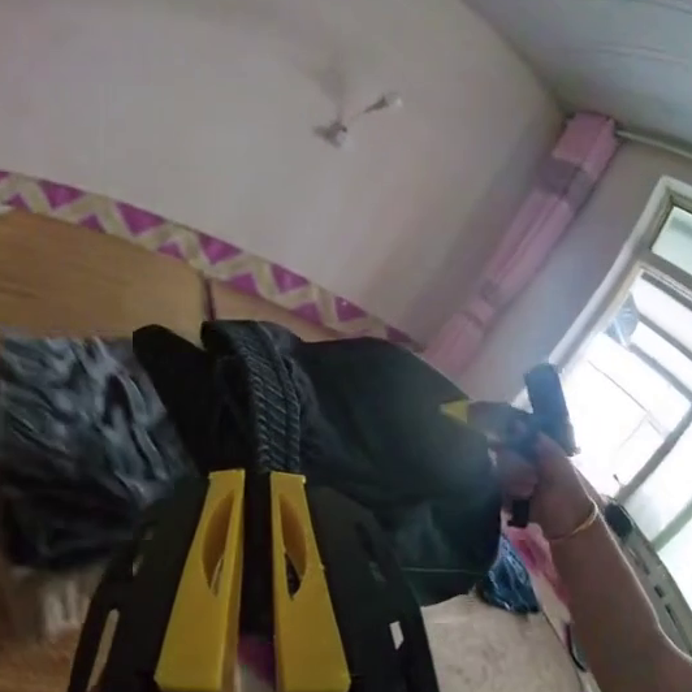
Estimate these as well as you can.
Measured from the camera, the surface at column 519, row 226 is 213 centimetres away.
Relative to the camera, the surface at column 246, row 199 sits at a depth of 183 centimetres.
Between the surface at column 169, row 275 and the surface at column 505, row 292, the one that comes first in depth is the surface at column 169, row 275.
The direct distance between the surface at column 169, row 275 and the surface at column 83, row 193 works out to 68 centimetres.
